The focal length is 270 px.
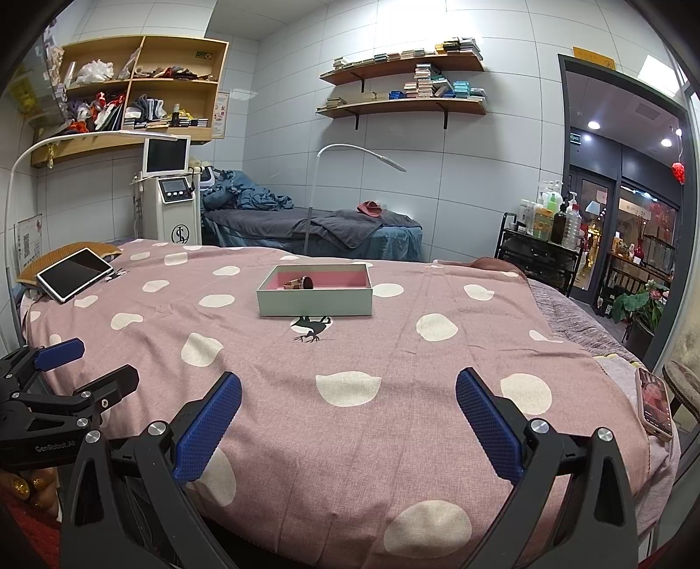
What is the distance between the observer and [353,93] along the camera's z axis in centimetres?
161.5

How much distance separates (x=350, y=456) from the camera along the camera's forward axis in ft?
0.637

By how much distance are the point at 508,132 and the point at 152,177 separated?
6.807 feet

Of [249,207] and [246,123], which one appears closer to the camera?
[249,207]

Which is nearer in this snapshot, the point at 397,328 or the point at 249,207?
the point at 397,328

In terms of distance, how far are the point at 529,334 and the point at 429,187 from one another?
4.496 feet

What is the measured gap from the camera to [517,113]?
101.5 cm

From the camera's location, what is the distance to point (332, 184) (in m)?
1.981

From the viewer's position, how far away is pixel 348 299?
0.446 meters

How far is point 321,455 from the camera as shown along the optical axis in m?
0.193

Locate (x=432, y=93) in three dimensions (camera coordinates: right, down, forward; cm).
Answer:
(47.5, -115.2, 115.8)

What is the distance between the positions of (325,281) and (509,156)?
4.318 ft

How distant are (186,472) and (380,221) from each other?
1.216 meters

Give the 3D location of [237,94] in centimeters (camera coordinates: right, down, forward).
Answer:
(-129.3, -231.5, 226.2)

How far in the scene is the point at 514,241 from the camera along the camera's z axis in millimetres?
876

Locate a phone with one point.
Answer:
(655,408)

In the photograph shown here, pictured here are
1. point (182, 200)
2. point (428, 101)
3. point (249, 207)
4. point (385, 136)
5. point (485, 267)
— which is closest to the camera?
point (485, 267)

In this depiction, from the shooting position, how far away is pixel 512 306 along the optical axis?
46.8 cm
